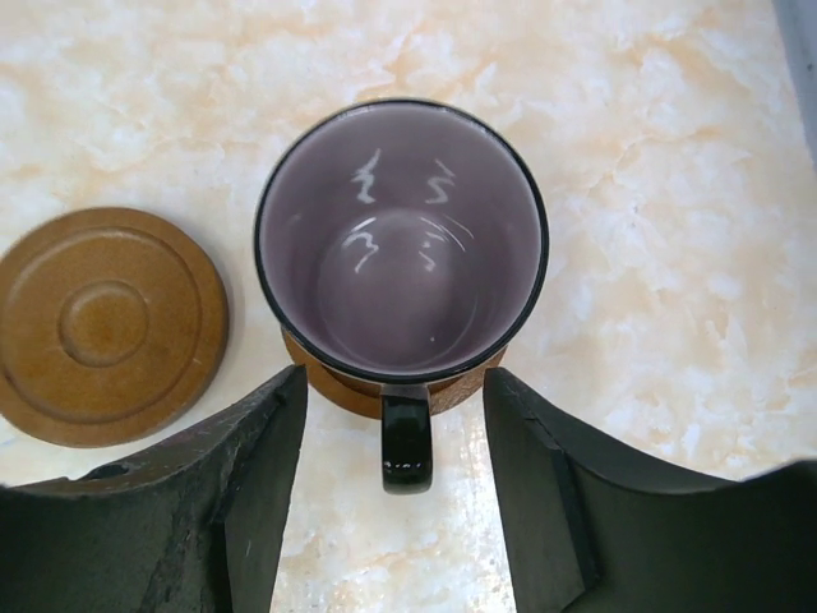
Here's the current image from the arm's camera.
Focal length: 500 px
**In a straight line, how far is the cup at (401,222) from the fingertips?**
7.3 cm

**What is the current distance between the fingertips and the brown coaster at (115,325)?**
15.1 cm

